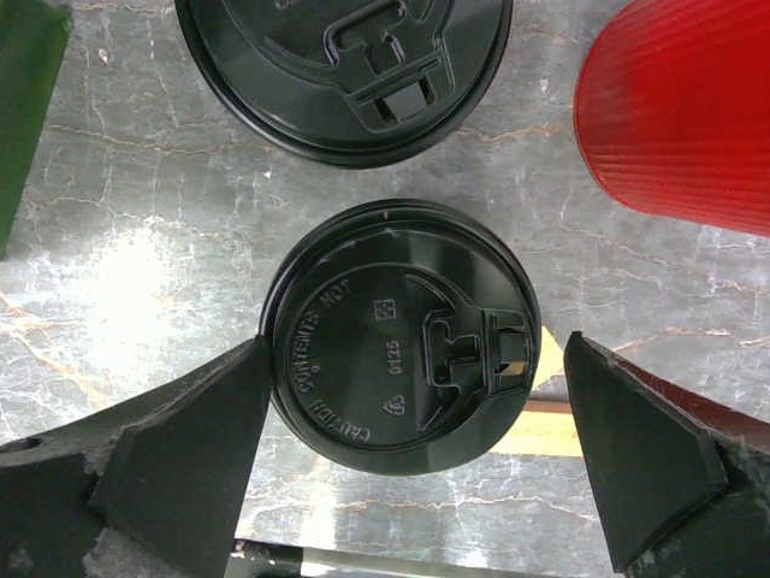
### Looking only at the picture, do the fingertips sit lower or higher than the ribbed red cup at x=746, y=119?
Lower.

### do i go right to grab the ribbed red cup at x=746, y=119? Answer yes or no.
Yes.

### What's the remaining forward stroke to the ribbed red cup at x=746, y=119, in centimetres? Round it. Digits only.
4

